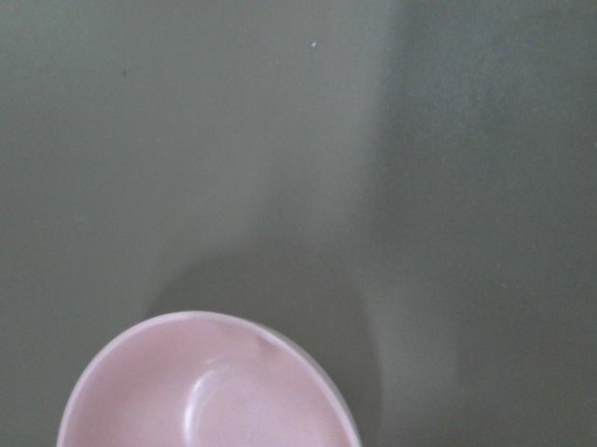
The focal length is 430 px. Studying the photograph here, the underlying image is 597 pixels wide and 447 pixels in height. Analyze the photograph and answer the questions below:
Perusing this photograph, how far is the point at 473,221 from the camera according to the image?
0.200m

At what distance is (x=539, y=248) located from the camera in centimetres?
19.2

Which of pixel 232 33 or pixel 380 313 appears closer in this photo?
pixel 380 313

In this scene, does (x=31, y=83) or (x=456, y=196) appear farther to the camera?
(x=31, y=83)

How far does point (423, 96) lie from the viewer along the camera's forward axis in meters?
0.211

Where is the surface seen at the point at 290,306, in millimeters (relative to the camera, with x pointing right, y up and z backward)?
(-5, -43, -221)

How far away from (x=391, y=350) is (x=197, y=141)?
153 millimetres

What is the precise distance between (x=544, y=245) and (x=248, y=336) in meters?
0.137

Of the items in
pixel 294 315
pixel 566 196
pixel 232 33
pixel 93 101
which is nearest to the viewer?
pixel 566 196

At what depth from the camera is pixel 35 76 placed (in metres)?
0.282

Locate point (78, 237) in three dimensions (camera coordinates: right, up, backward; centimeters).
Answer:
(-13.4, -1.0, -26.1)

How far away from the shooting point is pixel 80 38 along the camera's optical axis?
0.899 ft

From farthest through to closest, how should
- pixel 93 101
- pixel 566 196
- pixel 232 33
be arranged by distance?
pixel 93 101, pixel 232 33, pixel 566 196

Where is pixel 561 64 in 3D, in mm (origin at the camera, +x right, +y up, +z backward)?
(119, 72, -196)

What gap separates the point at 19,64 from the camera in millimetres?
287

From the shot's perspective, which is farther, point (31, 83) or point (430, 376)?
point (31, 83)

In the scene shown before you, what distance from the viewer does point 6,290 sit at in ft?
0.895

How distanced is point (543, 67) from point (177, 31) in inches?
7.75

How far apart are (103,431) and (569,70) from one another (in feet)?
0.880

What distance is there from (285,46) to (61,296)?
0.198 meters

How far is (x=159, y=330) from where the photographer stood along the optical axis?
184 mm

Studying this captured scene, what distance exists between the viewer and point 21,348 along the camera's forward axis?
0.871 feet

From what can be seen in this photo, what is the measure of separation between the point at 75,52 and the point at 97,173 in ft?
0.271
